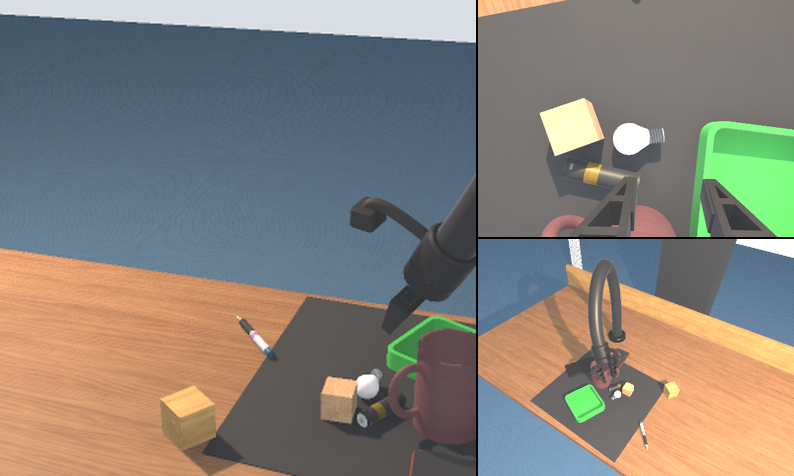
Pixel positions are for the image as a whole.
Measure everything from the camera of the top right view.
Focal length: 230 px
From where this photo was taken, how far away is the cube located at (571, 125)?
It's roughly 7.3 in from the lens.
From where this photo was taken, how far away is the tray located at (764, 175)?
It's roughly 8.6 in from the lens.
From where this photo was taken, how far away is the bulb located at (635, 137)?
It's roughly 7.6 in from the lens.
From where this photo was taken, how far away is the battery located at (595, 173)?
It's roughly 7.9 in from the lens.
From where this photo was taken, how far away is the point at (572, 222)?
It's roughly 7.1 in from the lens.
From where this photo was taken, how far away is the point at (549, 189)?
It's roughly 8.6 in from the lens.
Give me the range from the camera to the point at (694, 123).
That's 8.8 in.
